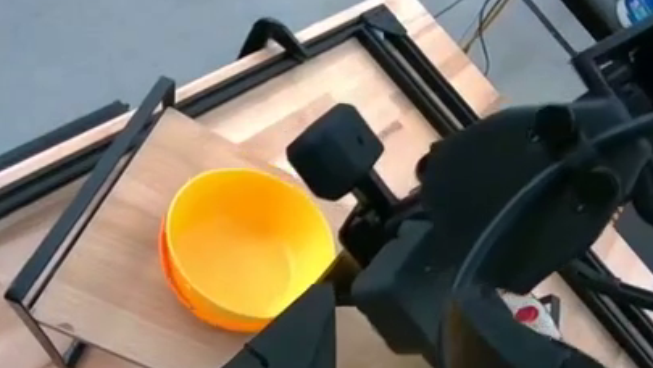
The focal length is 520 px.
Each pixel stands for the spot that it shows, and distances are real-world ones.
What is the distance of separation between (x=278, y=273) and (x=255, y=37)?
423mm

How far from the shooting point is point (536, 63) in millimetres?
2570

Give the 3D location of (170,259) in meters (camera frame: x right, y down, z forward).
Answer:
(-0.101, 0.049, 0.341)

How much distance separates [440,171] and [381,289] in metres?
0.07

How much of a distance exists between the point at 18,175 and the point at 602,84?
0.51 metres

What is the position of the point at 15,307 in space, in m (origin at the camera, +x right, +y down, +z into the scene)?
(-0.196, 0.078, 0.331)

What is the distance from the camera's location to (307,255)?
40.1cm

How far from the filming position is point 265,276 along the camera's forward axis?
15.83 inches

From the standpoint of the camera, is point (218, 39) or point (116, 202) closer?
point (116, 202)

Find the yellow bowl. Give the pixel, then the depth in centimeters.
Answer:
(239, 246), 40.6 centimeters

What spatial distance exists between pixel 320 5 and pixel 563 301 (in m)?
1.68

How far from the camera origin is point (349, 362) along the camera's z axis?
1.388ft

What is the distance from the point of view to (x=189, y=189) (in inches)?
14.51

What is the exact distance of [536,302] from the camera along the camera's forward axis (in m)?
0.43

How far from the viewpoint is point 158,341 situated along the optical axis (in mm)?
373

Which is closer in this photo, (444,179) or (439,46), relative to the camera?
(444,179)

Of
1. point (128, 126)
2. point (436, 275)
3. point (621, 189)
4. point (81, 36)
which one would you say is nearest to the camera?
point (621, 189)

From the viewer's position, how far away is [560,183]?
180 mm
